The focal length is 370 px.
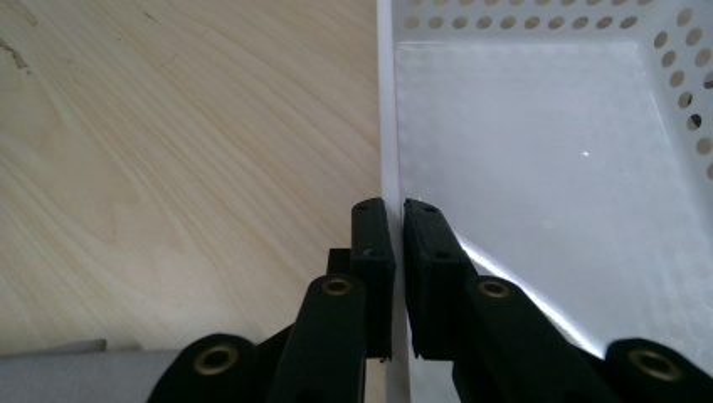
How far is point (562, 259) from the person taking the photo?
7.22 inches

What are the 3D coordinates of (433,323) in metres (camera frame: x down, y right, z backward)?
(0.025, 0.016, -0.074)

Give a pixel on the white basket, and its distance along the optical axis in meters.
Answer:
(537, 17), 0.220 meters

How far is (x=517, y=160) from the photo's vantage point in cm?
20.4

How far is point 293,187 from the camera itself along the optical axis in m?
0.198

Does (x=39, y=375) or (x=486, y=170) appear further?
(x=486, y=170)

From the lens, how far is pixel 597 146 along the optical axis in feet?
0.674

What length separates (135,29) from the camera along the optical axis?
0.248 m

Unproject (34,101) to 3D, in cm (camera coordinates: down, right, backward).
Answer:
(-6.3, -20.3, -22.9)

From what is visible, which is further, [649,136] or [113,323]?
[649,136]

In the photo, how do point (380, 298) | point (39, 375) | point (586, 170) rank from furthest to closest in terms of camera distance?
point (586, 170) > point (39, 375) > point (380, 298)

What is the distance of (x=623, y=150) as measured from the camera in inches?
8.04

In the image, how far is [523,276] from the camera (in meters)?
0.181

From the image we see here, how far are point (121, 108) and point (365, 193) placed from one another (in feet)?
0.528

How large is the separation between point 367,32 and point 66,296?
0.226 meters

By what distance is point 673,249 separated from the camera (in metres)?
0.183

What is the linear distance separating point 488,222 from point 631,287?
0.073 meters

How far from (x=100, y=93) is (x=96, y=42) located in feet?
0.147
